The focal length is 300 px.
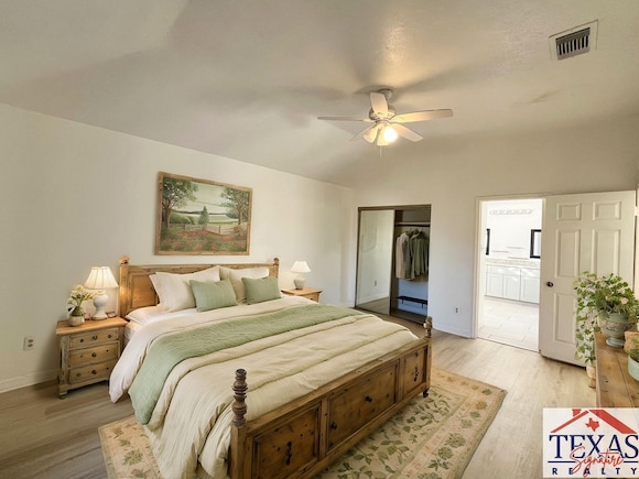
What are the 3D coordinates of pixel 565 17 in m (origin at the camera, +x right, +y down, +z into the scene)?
(1.52, -1.38, 1.84)

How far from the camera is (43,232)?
2778 mm

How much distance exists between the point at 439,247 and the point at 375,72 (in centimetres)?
313

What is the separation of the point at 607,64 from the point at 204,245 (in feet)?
14.2

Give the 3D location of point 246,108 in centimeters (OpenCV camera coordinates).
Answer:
(-77, -138, 311)

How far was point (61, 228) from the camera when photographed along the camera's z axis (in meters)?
2.87

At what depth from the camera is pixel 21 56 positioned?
2107 millimetres

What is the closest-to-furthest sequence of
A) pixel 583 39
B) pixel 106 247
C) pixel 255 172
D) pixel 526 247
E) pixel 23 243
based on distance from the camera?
pixel 583 39 < pixel 23 243 < pixel 106 247 < pixel 255 172 < pixel 526 247

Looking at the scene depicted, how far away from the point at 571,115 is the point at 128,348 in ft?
16.3

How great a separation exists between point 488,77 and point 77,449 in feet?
13.7

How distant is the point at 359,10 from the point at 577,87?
2255 millimetres

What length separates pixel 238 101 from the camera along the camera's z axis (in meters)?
2.96

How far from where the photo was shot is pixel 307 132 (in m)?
3.88

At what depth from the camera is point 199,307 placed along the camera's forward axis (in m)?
3.14

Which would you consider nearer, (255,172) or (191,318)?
(191,318)

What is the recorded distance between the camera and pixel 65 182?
2.88 metres

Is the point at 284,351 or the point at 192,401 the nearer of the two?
the point at 192,401

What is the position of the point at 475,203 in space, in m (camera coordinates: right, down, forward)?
(2.29, -0.54, 4.41)

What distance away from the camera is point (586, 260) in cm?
348

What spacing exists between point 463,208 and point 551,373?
2312 mm

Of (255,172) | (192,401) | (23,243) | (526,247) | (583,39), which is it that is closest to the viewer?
(192,401)

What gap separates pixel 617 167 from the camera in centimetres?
336

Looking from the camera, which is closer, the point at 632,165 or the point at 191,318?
the point at 191,318
